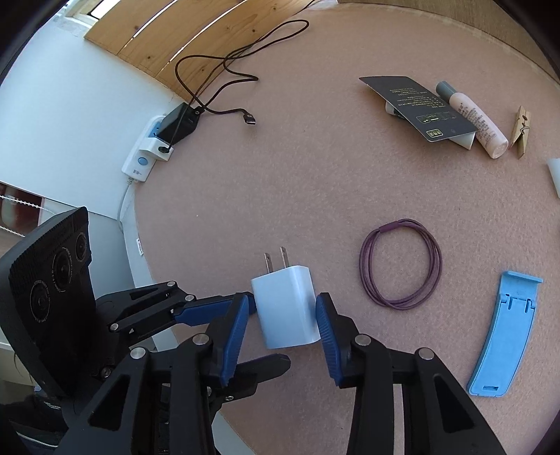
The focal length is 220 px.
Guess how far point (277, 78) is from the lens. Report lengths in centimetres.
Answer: Looks like 20.7 centimetres.
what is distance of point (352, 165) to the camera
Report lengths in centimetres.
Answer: Roughly 14.1 centimetres.
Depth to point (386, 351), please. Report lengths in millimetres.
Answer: That's 69 millimetres.
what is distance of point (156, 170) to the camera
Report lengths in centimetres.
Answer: The depth is 31.2 centimetres.
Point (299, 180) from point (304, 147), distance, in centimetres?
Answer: Best guess: 3.2 centimetres.
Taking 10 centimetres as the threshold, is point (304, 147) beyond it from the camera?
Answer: yes
